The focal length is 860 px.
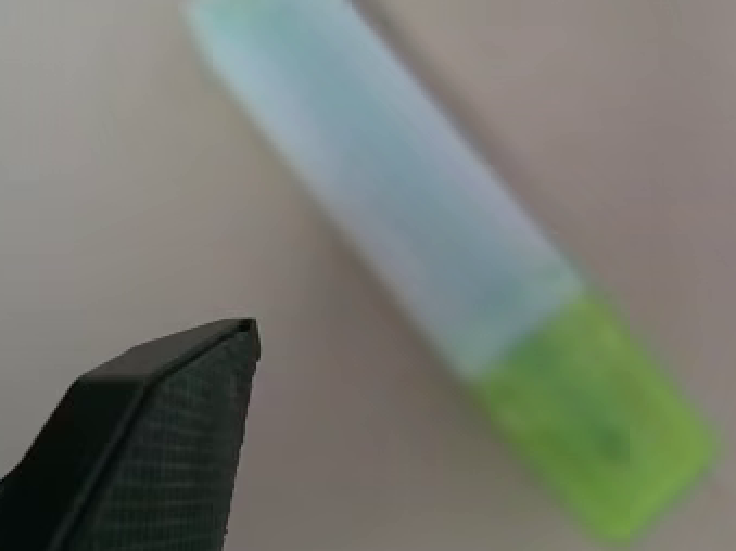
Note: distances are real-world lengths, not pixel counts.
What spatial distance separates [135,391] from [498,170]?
91 mm

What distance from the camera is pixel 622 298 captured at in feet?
0.464

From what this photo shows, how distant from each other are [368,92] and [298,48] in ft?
0.049

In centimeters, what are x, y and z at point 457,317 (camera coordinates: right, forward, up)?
(1.5, 14.1, -0.7)

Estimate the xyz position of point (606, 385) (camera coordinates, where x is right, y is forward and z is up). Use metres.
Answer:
(0.039, 0.135, -0.018)

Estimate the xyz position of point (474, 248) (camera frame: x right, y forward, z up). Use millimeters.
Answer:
(18, 145, 5)

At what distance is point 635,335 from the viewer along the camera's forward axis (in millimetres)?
139

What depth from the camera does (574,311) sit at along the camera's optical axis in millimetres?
141

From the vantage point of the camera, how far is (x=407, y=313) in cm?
14.2

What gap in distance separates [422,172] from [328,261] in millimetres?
23

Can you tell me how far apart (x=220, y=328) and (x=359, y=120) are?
0.216 ft

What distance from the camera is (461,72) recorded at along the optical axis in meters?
0.155

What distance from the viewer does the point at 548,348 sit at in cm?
13.8

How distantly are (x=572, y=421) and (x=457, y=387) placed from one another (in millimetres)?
19

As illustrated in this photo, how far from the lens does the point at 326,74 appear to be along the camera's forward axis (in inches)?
6.05

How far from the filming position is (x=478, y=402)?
13.8 cm

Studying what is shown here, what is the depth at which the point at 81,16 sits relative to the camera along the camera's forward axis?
159 mm
